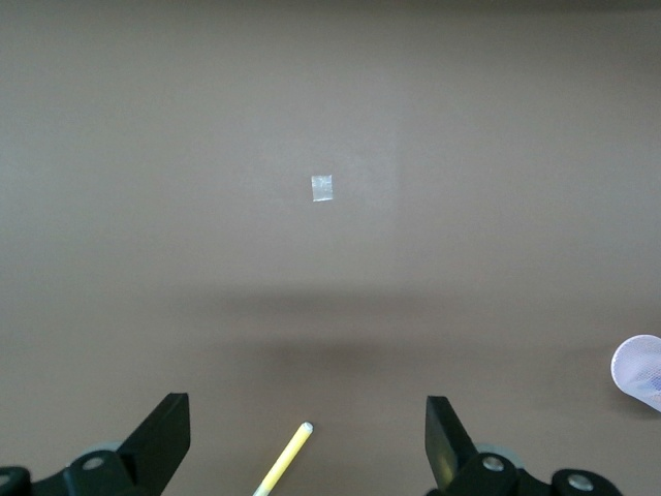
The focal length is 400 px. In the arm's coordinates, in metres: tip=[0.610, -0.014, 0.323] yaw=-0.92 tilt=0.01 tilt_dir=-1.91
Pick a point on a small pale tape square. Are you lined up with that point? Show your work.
Small pale tape square: pixel (322, 183)
Going straight down, the gripper lands at: (324, 278)
Gap right in the picture ≈ 0.000 m
Gap up in the picture ≈ 0.116 m
Picture right, in the arm's axes = (cos(yaw), sin(yaw)) = (cos(-0.92), sin(-0.92)) = (0.606, -0.796)
Picture up, in the arm's axes = (-sin(yaw), cos(yaw)) = (0.796, 0.606)
Move = gap right × picture right + gap up × picture up = 0.000 × (0.606, -0.796) + 0.116 × (0.796, 0.606) = (0.092, 0.070) m
New position = tip + move = (0.610, -0.014) + (0.092, 0.070) = (0.702, 0.056) m
Distance to move = √(0.092² + 0.070²) = 0.116 m
Lined up (within 0.02 m)? 0.116 ≥ 0.02, so no
